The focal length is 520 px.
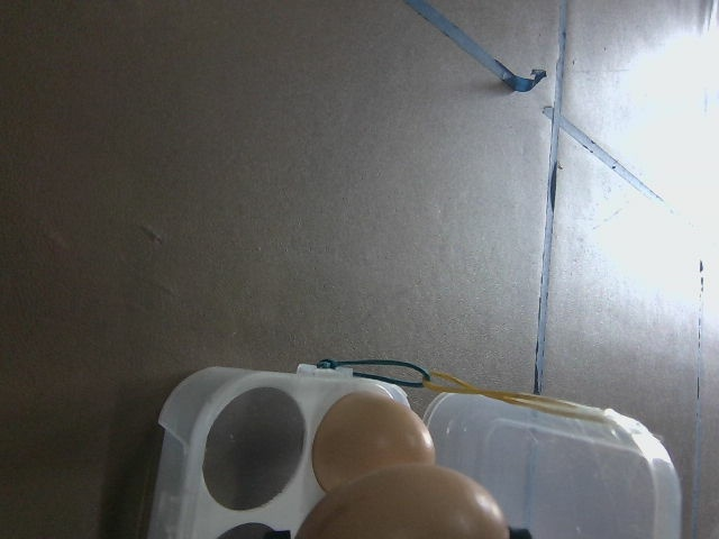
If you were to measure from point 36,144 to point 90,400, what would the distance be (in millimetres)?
85

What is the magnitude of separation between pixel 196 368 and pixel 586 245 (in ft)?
1.155

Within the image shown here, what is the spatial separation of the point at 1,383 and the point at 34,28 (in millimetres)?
112

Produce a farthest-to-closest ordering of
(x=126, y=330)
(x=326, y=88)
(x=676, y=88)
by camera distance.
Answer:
(x=676, y=88) > (x=326, y=88) > (x=126, y=330)

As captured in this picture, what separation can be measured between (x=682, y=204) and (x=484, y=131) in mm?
412

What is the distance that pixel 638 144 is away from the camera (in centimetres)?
52.5

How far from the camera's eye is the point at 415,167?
29.0 centimetres

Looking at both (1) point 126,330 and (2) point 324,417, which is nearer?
(1) point 126,330

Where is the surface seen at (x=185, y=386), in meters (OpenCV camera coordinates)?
(-0.064, 0.042, 0.193)

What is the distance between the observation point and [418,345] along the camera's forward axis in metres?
0.288

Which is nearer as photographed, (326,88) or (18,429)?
(18,429)

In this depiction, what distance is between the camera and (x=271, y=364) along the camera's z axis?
22.4 cm

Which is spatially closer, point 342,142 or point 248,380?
point 248,380

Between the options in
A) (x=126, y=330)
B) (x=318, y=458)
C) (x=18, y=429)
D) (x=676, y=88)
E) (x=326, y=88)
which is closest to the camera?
(x=18, y=429)

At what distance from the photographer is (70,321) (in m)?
0.171

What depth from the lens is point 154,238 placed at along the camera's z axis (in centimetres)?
19.1

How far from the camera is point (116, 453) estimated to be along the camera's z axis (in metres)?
0.180

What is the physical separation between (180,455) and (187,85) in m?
0.136

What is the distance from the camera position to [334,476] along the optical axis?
20.1 centimetres

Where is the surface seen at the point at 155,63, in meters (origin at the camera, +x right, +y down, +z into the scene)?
(-0.075, -0.077, 0.193)

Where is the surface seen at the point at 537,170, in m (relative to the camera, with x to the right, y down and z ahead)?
(0.130, -0.075, 0.383)

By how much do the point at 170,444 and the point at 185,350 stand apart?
34mm

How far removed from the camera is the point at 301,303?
0.235 metres
